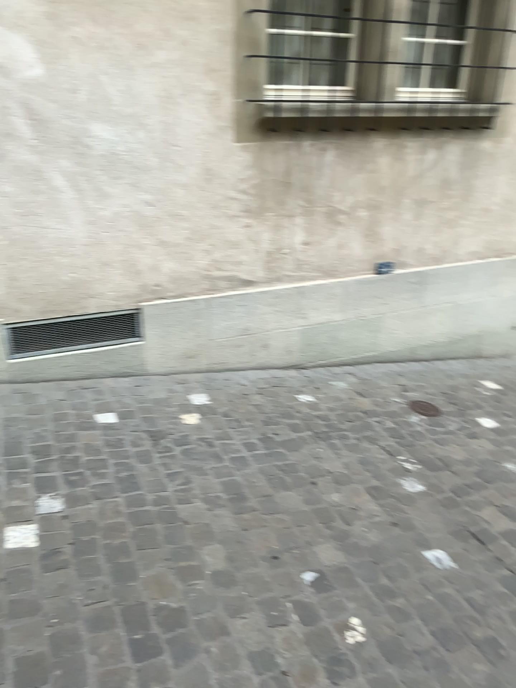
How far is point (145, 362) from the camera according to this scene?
125 inches

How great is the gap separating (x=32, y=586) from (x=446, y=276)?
296 cm

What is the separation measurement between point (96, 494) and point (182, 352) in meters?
1.17

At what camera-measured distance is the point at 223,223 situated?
120 inches

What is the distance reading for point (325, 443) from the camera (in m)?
2.84

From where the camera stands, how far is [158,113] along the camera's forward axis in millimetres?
2693

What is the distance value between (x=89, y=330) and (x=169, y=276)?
507 mm

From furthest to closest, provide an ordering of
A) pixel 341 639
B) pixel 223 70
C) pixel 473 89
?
1. pixel 473 89
2. pixel 223 70
3. pixel 341 639

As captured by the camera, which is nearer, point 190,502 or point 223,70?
point 190,502

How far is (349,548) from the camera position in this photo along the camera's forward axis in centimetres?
218

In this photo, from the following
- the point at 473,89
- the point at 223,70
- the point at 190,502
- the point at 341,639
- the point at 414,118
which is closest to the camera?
the point at 341,639

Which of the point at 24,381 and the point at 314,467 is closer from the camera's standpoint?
the point at 314,467

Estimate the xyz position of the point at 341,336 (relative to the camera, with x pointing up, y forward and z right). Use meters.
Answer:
(0.00, 3.60, 0.53)

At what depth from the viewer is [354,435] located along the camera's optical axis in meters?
2.95

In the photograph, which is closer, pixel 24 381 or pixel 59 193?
pixel 59 193

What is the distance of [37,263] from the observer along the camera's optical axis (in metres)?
2.76

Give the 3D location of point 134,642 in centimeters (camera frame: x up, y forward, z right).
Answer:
(-90, 167, -36)

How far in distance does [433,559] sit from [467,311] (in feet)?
6.73

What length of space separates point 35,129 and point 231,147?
0.94 metres

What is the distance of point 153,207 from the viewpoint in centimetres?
287

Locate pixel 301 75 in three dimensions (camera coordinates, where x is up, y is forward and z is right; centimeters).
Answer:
(145, 315, 24)

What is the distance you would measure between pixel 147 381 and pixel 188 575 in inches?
53.9

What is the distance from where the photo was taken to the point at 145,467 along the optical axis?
2441 millimetres
